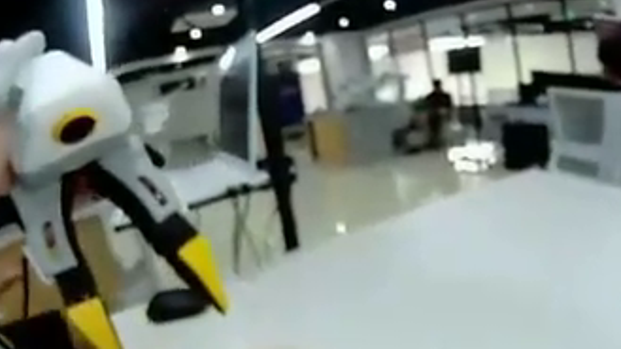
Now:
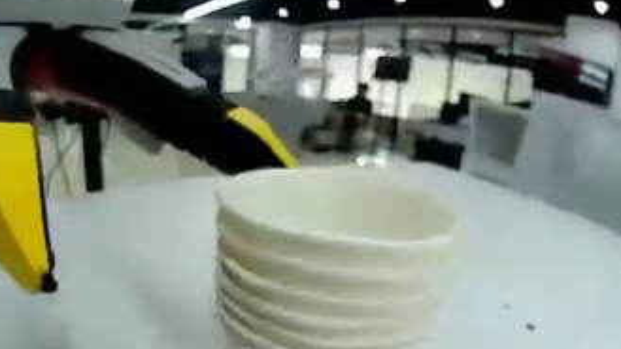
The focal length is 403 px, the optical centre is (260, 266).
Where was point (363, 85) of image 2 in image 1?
[438, 81]
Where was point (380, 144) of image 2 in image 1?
[468, 134]
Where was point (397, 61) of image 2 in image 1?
[465, 52]
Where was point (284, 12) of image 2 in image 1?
[344, 21]
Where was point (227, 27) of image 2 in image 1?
[293, 46]
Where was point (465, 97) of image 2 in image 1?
[538, 76]
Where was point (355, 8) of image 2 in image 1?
[411, 5]
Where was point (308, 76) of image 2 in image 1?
[385, 82]
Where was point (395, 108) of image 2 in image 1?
[473, 96]
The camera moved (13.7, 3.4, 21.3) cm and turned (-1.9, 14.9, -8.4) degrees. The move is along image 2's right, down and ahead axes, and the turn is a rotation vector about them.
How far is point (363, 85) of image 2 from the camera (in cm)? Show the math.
In image 1: (438, 81)
Lens distortion: too large to triangulate
Depth by eye ≈ 515.7 cm
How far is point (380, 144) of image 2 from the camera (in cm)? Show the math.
In image 1: (468, 134)
Lens distortion: too large to triangulate
Depth by eye ≈ 519.0 cm
